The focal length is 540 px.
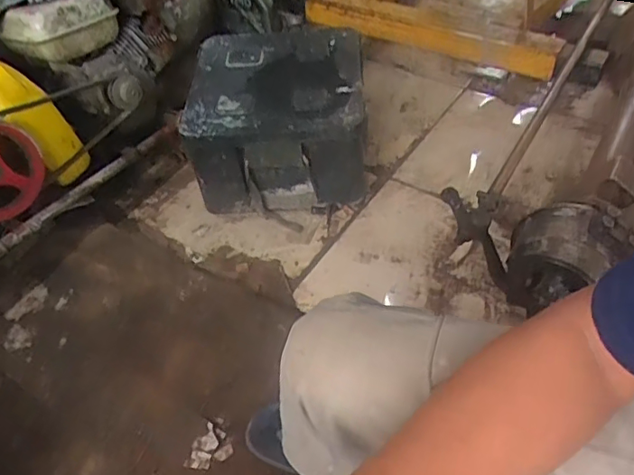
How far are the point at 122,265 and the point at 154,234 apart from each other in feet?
0.391

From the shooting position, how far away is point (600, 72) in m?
1.125

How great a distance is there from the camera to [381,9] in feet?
3.795

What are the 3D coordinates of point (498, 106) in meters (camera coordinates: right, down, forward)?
(0.441, -0.320, 1.318)

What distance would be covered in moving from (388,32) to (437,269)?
54.9cm

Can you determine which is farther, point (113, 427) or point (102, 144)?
point (102, 144)

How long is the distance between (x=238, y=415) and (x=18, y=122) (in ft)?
2.124

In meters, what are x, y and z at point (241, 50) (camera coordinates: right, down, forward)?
(-0.160, -0.398, 1.149)

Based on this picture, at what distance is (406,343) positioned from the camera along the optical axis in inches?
15.01

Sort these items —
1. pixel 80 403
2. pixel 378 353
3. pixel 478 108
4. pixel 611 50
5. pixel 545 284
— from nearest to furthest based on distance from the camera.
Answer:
pixel 378 353, pixel 545 284, pixel 80 403, pixel 611 50, pixel 478 108

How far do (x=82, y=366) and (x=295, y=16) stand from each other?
0.961 metres

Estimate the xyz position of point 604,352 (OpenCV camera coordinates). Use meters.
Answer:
(0.165, 0.066, 0.311)

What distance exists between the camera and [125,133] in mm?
1194

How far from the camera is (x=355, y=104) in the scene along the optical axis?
3.287ft

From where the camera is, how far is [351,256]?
1.102 meters

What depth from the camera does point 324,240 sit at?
1.143 meters

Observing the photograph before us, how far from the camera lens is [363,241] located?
3.655 feet

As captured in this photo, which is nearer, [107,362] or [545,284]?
[545,284]

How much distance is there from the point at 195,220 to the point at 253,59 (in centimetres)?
36.4

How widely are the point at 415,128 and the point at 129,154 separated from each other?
25.76 inches

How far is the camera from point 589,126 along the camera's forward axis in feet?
3.920

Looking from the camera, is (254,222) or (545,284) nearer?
(545,284)

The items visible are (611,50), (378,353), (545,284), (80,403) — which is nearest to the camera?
(378,353)
